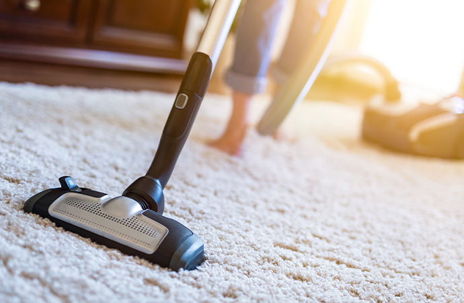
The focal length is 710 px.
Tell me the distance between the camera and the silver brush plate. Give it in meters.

0.992m

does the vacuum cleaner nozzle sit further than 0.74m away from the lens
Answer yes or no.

Yes

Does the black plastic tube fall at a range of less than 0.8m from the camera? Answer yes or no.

No

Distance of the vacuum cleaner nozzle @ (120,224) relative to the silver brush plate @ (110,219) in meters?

0.016m

